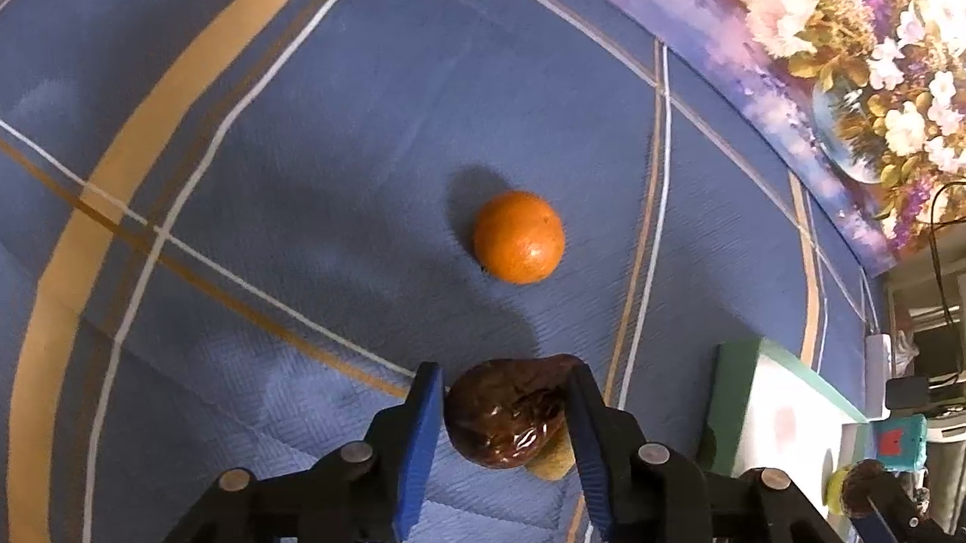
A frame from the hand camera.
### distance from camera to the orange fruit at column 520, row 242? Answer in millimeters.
The depth of the orange fruit at column 520, row 242 is 145 millimeters.

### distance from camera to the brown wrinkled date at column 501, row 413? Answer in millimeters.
The depth of the brown wrinkled date at column 501, row 413 is 108 millimeters.

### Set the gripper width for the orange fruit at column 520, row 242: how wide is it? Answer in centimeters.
Edge to edge, the orange fruit at column 520, row 242 spans 3.4 centimeters.

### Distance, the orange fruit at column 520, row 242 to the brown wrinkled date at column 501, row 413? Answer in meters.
Between the orange fruit at column 520, row 242 and the brown wrinkled date at column 501, row 413, the distance is 0.061 meters.

